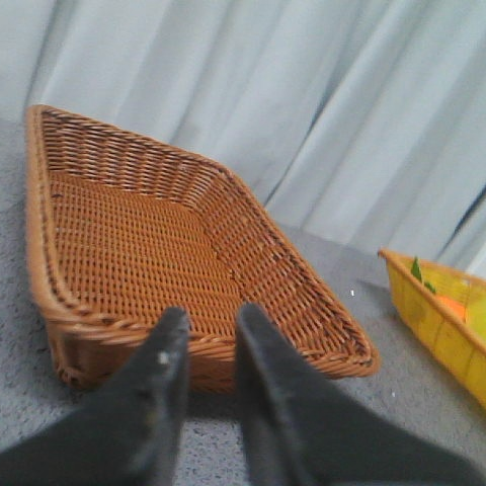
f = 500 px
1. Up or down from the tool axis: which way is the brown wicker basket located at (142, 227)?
down
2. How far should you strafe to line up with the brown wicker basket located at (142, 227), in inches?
left: 2.4
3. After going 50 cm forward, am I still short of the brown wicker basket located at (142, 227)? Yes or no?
No.
